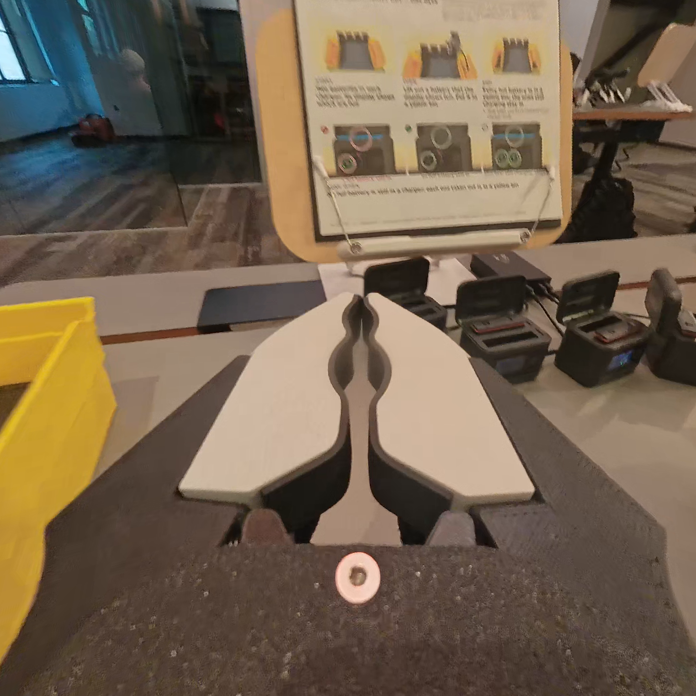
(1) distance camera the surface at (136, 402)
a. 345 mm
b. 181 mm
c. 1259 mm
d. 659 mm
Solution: a
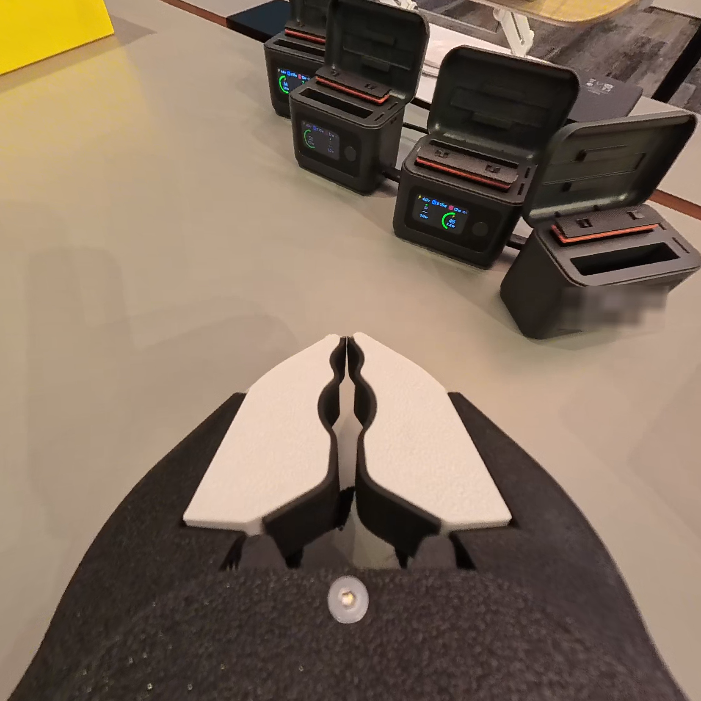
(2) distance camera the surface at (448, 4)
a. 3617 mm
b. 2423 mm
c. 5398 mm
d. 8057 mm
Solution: b
